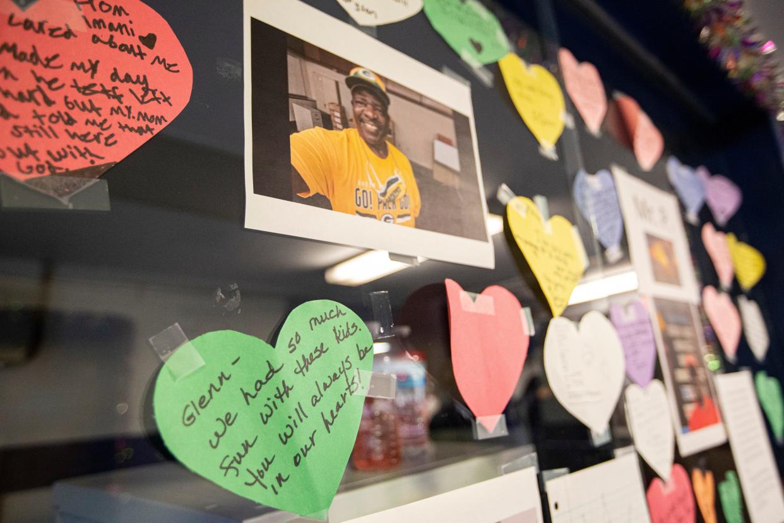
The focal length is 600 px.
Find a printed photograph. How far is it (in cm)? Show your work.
Position in the image: (687, 375)
Endpoints: (669, 299), (705, 447)
Span in pixels = sqrt((705 - 669)^2 + (447 - 299)^2) = 152 px
Physical span: about 27.2 cm
Distance = focal length * physical span / span in pixels = 600 * 27.2 / 152 = 107.4 cm
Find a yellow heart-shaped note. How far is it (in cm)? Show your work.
Position in the image: (547, 251)
Endpoints: (519, 196), (567, 302)
Span in pixels = sqrt((567 - 519)^2 + (302 - 196)^2) = 116 px
Physical span: about 16.5 cm
Distance = focal length * physical span / span in pixels = 600 * 16.5 / 116 = 85.3 cm
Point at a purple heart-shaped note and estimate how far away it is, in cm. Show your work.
Position in the image: (635, 340)
Endpoints: (626, 304), (646, 384)
Span in pixels = sqrt((646 - 626)^2 + (384 - 304)^2) = 82 px
Physical span: about 13.4 cm
Distance = focal length * physical span / span in pixels = 600 * 13.4 / 82 = 98.0 cm
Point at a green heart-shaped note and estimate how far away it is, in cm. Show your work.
Position in the image: (271, 406)
Endpoints: (173, 453), (372, 357)
Span in pixels = sqrt((372 - 173)^2 + (453 - 357)^2) = 221 px
Physical span: about 19.9 cm
Distance = focal length * physical span / span in pixels = 600 * 19.9 / 221 = 54.0 cm
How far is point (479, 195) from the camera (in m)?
0.773
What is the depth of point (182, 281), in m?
0.529
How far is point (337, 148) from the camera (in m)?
0.637
